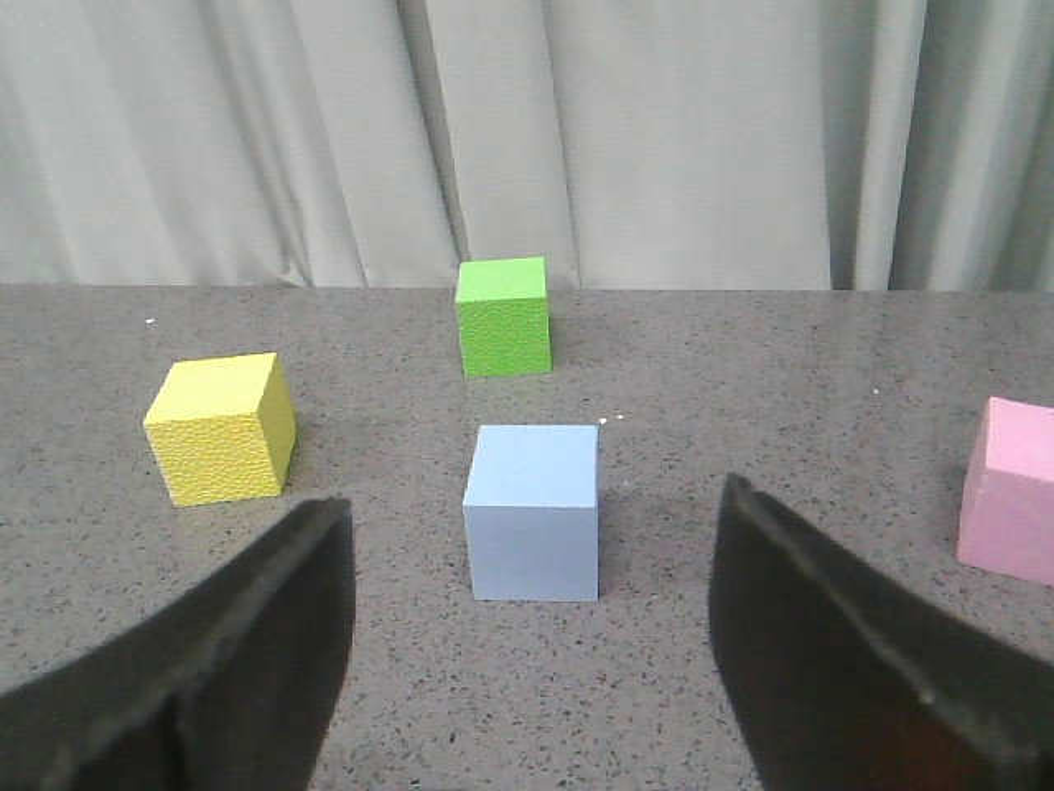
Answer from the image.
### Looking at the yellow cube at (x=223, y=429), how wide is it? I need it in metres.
0.087m

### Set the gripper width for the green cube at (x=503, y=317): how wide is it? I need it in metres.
0.061m

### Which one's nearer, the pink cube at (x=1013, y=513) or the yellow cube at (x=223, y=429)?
The pink cube

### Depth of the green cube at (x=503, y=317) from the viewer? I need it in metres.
0.534m

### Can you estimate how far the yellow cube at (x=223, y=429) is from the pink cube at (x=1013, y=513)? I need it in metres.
0.391m

